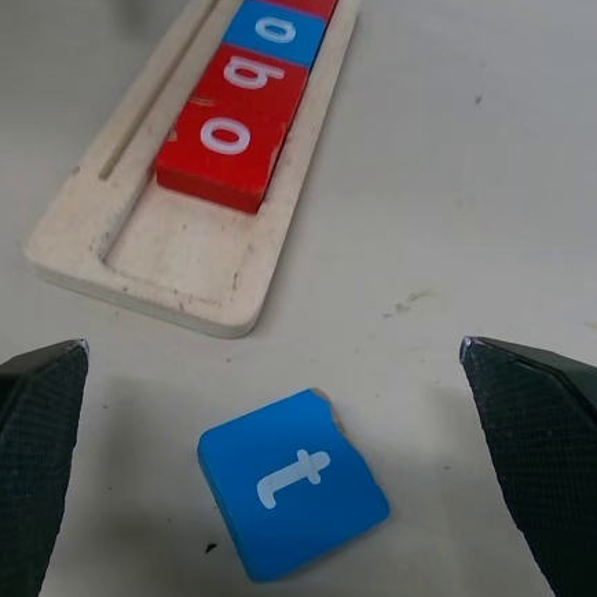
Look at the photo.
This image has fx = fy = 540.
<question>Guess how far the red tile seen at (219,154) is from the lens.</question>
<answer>Looks like 15.7 centimetres.</answer>
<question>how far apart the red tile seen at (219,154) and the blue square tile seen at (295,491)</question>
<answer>Around 9.5 centimetres.</answer>
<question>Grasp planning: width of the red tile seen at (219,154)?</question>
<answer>Approximately 3.2 centimetres.</answer>
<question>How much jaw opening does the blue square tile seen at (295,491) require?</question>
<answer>Close to 3.2 centimetres.</answer>
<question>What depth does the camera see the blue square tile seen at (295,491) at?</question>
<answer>11.2 centimetres from the camera.</answer>
